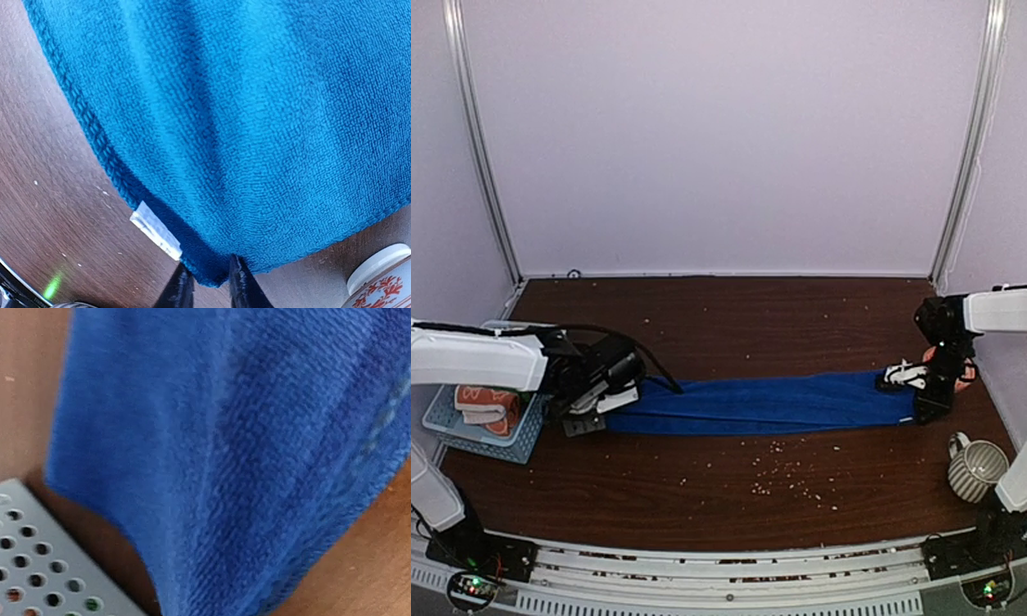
I want to know how far point (x=74, y=374) is from the camera. Round it.
=> 6 in
Of the two, point (x=326, y=447) and the light blue perforated plastic basket at (x=21, y=560), which one is farther back?
=> the light blue perforated plastic basket at (x=21, y=560)
Report the depth value at point (x=379, y=477). Round it.
=> 4 in
Range to point (x=344, y=457)? Round it.
=> 4 in
From where this photo was taken, how far away is point (x=329, y=589)? Round it.
=> 5 in
is point (x=11, y=578) closer than 20 in to the camera
(Y/N)
=> Y
